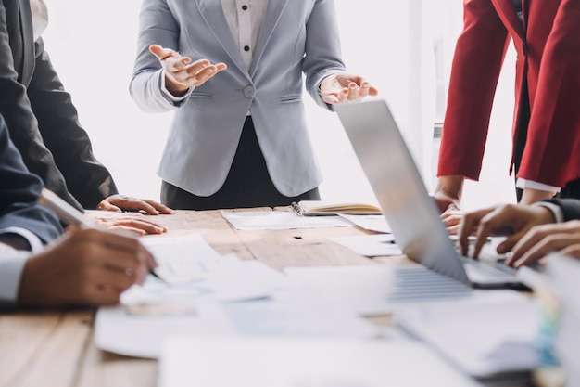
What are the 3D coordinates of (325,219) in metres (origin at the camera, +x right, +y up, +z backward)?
(0.08, -0.06, -1.64)

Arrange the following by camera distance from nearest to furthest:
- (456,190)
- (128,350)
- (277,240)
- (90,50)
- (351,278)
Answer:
(128,350) → (351,278) → (277,240) → (456,190) → (90,50)

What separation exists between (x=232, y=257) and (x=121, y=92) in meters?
2.33

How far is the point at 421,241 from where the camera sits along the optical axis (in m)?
1.04

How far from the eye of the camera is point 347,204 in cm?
176

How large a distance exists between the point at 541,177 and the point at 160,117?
2164mm

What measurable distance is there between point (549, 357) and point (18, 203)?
0.87 metres

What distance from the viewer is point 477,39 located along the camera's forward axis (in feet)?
6.11

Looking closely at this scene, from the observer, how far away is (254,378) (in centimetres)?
51

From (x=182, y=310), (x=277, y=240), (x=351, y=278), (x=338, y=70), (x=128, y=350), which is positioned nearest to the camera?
(x=128, y=350)

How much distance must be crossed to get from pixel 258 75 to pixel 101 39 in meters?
1.29

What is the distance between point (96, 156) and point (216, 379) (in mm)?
2901

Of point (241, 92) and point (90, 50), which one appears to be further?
point (90, 50)

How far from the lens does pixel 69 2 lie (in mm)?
3189

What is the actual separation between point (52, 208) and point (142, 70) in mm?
1494

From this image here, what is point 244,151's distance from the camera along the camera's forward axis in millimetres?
2275

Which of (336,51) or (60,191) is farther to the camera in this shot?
(336,51)

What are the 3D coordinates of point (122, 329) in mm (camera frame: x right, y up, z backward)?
(-166, -135, -687)

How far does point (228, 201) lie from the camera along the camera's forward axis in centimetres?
228

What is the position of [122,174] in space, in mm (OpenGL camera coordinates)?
(-807, 94, -3332)

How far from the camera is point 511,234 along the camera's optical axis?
3.75 ft

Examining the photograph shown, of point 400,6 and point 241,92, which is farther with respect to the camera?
point 400,6

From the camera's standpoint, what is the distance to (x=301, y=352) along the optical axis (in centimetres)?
57
